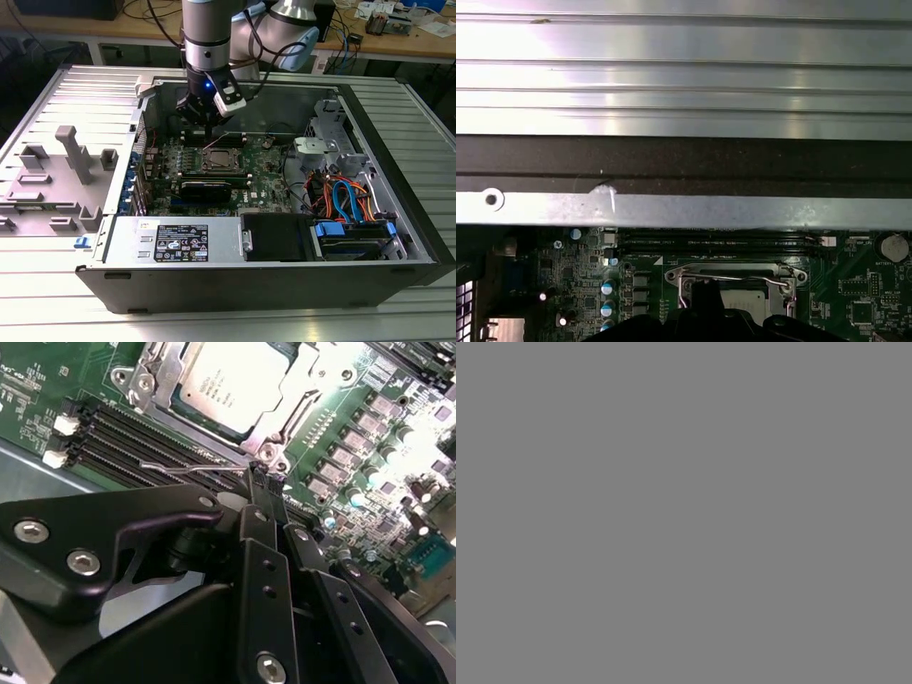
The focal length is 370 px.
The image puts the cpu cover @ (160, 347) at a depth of 0.164 metres.
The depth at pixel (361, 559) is 0.231 metres.
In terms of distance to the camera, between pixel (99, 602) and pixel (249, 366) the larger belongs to pixel (249, 366).
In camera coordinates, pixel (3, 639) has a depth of 0.073 metres.
